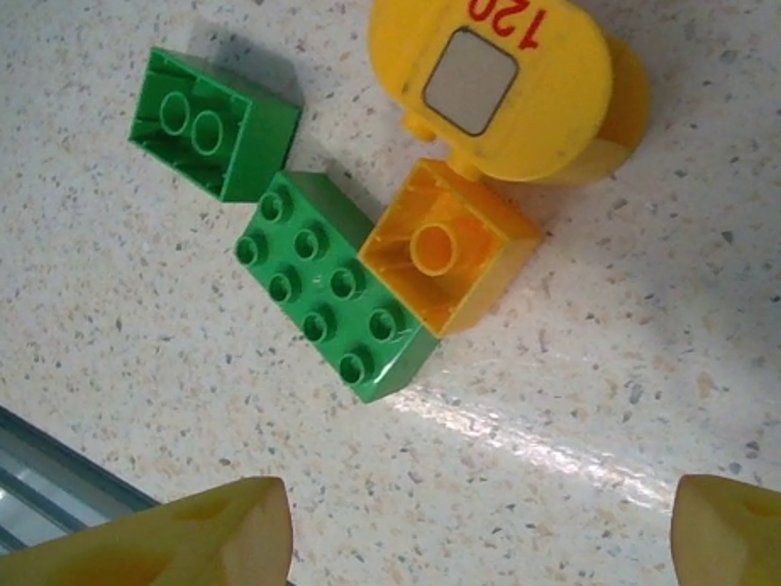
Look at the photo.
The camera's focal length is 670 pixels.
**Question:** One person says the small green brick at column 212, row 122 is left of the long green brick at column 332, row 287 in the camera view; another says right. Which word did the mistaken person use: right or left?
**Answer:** right

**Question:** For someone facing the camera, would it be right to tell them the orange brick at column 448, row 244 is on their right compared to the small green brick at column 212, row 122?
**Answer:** no

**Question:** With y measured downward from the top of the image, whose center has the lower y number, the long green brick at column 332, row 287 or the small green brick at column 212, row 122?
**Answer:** the small green brick

